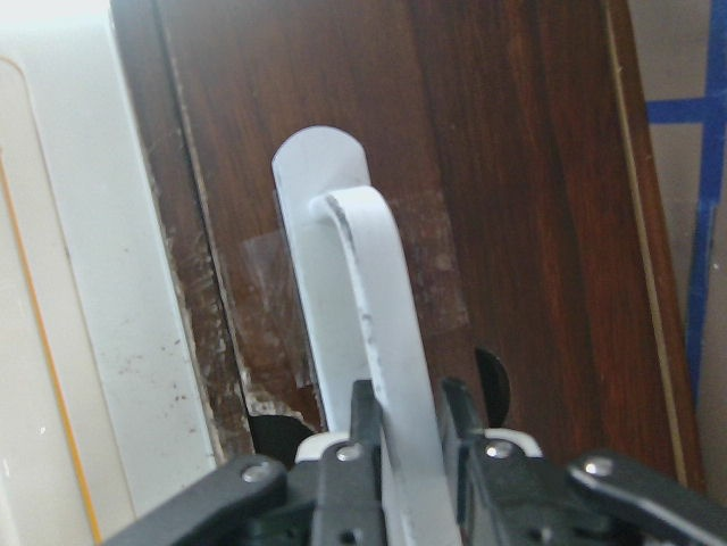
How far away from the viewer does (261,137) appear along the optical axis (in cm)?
17.8

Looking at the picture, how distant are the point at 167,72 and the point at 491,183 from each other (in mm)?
123

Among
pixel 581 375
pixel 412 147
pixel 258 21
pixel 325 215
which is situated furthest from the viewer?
pixel 581 375

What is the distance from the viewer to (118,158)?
6.58 inches

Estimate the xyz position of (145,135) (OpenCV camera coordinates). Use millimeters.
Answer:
(-71, -42, 167)

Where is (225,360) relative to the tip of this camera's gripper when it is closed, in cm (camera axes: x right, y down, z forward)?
(-5.9, -0.9, 1.4)

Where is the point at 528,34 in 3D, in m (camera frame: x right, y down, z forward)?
(0.063, -0.095, 0.215)

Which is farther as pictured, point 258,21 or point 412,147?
point 412,147

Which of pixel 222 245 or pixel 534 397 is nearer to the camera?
pixel 222 245

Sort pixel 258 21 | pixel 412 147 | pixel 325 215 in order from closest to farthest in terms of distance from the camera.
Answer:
pixel 325 215 → pixel 258 21 → pixel 412 147

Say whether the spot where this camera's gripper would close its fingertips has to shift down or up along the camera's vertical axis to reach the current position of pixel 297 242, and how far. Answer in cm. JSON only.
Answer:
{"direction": "up", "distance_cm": 4.7}

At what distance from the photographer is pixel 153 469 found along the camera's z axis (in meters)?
0.172

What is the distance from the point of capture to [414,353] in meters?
0.139

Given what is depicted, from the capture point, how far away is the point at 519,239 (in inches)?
8.43

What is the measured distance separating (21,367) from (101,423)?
0.095 ft

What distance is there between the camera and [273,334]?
0.180 meters

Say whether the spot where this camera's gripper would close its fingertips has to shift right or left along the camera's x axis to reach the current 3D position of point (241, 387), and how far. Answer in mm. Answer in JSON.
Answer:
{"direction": "left", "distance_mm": 55}

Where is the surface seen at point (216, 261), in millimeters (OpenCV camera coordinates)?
(-51, -3, 174)

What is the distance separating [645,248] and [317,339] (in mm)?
157

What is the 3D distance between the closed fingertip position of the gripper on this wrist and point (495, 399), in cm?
6.5

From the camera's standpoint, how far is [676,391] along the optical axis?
23.9cm

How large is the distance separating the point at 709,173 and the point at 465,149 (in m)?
0.101

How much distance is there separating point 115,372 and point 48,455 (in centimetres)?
3.1

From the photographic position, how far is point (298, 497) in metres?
0.104

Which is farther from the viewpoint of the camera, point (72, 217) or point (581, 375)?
point (581, 375)

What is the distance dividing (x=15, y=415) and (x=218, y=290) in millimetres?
70

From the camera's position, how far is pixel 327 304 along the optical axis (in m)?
0.161
